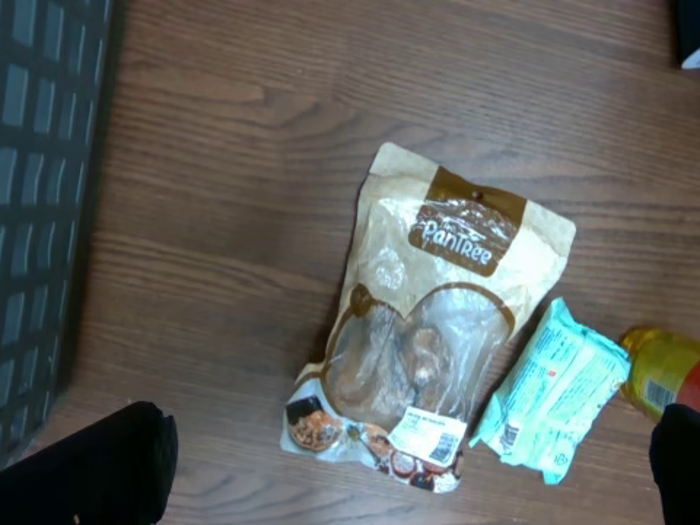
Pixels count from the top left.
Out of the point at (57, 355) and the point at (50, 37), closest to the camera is the point at (50, 37).
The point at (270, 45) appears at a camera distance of 33.5 cm.
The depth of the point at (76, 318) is 34.9 cm.
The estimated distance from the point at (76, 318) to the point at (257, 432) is 15.1 cm.
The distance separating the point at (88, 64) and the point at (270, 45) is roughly 11.4 cm.
